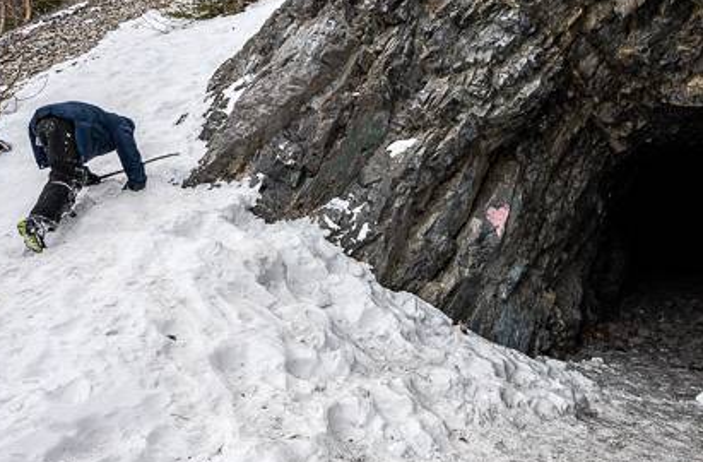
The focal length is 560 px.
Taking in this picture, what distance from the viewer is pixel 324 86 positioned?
10428mm

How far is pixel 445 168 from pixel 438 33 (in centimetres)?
232

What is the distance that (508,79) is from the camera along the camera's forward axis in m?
8.60

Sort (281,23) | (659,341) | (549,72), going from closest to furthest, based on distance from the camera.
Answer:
(549,72)
(659,341)
(281,23)

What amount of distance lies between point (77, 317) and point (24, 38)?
78.2 feet

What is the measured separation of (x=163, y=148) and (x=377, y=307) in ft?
18.5

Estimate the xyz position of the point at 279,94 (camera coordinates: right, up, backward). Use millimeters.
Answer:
(-1184, 2562, -10608)

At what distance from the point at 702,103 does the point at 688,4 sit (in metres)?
1.72

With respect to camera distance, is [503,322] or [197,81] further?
[197,81]

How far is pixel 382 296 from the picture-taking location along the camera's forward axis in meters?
8.57

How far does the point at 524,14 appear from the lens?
840cm

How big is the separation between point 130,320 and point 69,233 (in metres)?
2.74

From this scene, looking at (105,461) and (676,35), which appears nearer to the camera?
(105,461)

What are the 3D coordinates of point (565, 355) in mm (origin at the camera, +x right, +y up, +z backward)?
(3840, -2163, -9667)

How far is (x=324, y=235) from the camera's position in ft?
30.5

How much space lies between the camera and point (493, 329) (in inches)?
357

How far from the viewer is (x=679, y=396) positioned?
8.15 m

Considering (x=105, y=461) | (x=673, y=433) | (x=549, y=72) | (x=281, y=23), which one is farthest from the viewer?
(x=281, y=23)

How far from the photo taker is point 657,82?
849 cm

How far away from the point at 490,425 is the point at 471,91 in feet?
16.4

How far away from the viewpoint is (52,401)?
622 cm

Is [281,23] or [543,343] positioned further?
[281,23]

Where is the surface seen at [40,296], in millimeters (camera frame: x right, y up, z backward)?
(-3527, -675, -7945)
